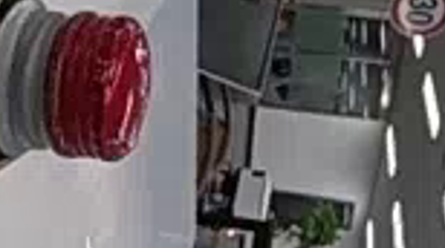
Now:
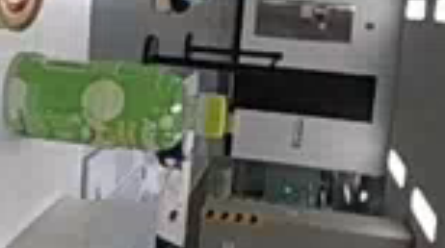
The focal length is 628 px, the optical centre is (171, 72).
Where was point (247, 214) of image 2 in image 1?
out of view
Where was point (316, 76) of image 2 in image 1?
out of view
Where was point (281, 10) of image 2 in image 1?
out of view
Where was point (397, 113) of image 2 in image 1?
out of view
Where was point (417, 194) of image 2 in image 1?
out of view
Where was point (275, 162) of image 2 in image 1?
out of view
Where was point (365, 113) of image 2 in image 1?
out of view
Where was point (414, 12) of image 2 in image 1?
out of view
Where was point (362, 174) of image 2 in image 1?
out of view
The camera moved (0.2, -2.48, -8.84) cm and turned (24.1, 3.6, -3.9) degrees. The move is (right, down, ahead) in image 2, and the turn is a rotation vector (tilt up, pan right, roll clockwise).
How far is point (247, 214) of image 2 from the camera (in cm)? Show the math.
Same point in image 1: out of view, so can't triangulate
Depth by eye ≈ 754.9 cm
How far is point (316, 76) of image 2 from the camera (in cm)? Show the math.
Same point in image 1: out of view, so can't triangulate
Depth by eye ≈ 932.7 cm
